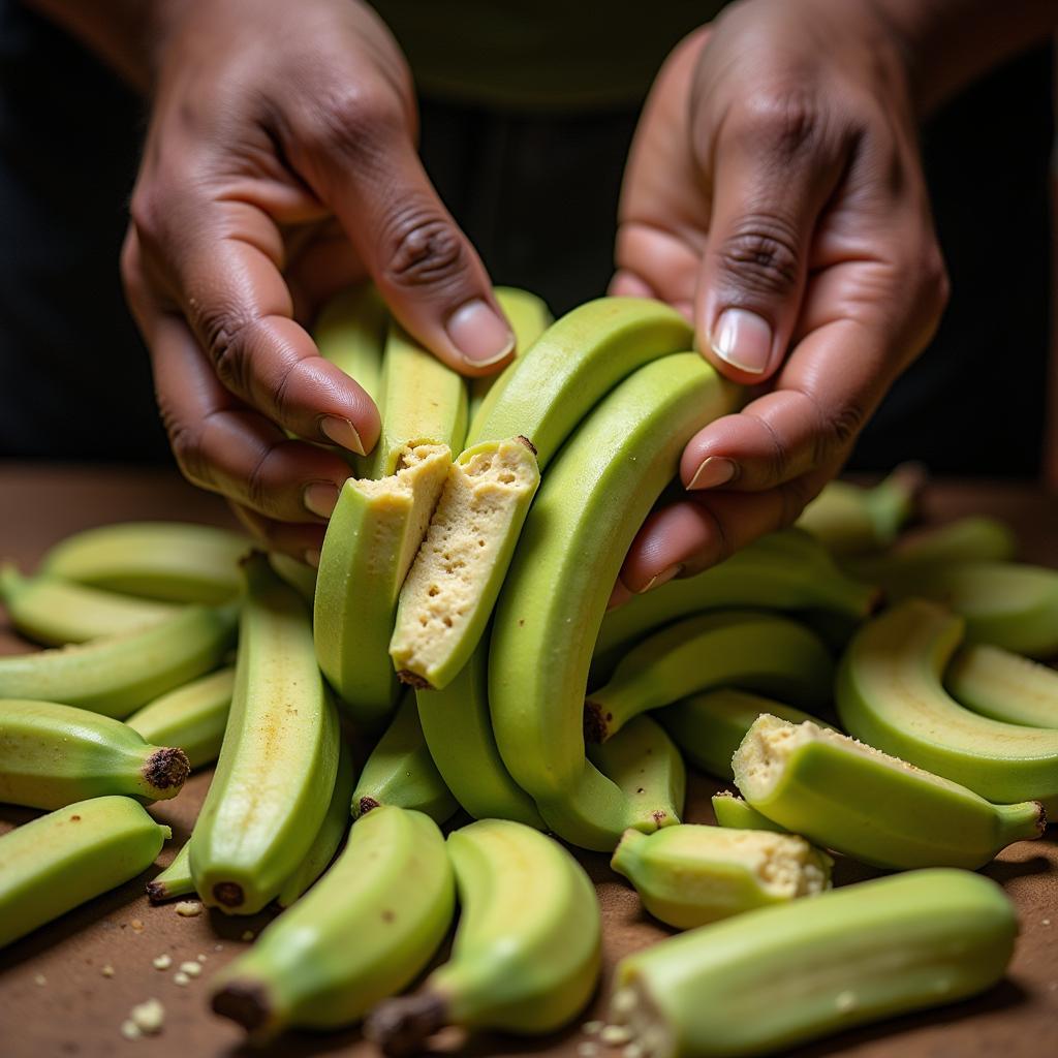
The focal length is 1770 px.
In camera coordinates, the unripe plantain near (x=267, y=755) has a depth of 423 mm.
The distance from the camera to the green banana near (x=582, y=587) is 425 mm.
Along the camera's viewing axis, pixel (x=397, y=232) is 475 mm out.
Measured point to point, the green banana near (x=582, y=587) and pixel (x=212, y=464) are 114 mm apart.
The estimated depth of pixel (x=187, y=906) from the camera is 419 mm.
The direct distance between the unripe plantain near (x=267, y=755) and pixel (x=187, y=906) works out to 40 mm.
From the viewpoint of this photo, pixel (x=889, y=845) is 417 mm away.
